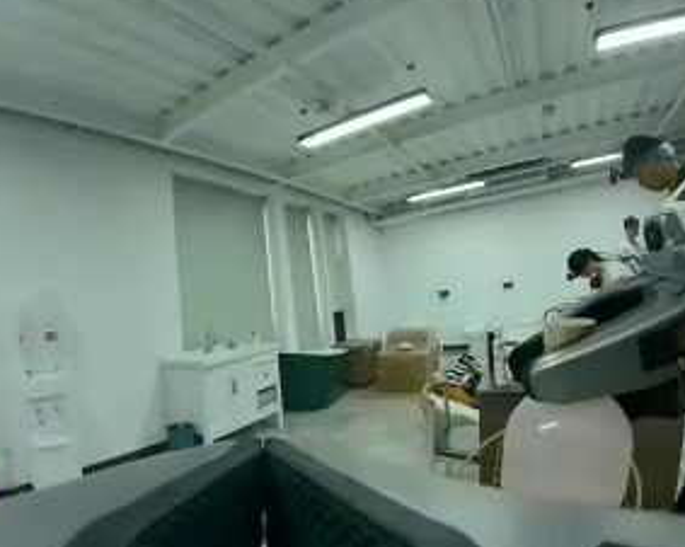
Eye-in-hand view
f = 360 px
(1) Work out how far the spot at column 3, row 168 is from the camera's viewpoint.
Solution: approximately 5.7 feet
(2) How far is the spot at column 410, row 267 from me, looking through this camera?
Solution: approximately 19.1 feet
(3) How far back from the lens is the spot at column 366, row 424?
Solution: approximately 10.6 feet
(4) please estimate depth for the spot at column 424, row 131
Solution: approximately 11.9 feet
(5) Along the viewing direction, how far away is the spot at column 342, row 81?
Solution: approximately 9.1 feet
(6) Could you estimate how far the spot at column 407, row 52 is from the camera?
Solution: approximately 8.2 feet
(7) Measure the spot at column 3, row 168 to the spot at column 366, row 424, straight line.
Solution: approximately 11.7 feet
